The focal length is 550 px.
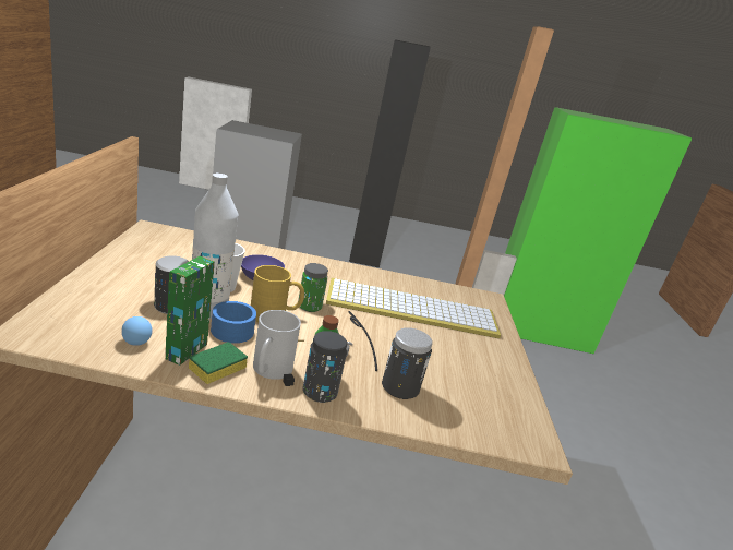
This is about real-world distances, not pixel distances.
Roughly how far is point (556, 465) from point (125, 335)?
0.820 m

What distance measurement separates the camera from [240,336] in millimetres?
1114

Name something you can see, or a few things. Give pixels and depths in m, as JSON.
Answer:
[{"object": "ball", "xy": [136, 331], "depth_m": 1.008}, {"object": "jar", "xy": [313, 286], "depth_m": 1.259}]

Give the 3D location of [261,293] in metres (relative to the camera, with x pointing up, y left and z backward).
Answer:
(-0.039, 0.230, -1.176)

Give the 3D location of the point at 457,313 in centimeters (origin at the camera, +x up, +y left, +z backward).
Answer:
(-9.8, -22.8, -141.0)

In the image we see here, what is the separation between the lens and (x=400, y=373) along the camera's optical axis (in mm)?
1038

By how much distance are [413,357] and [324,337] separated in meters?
0.171

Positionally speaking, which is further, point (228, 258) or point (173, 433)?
point (173, 433)

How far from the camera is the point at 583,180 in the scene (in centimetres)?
269.1

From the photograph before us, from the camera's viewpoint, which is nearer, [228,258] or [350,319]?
[228,258]

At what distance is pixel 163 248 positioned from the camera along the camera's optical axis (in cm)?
144.1

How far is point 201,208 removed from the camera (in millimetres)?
1089

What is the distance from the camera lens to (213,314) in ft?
3.643

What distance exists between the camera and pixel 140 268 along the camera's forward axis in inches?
51.71

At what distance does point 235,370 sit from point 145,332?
0.613ft

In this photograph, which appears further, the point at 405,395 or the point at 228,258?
the point at 228,258

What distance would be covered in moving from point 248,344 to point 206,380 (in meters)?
0.160

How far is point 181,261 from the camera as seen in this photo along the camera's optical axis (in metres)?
1.156
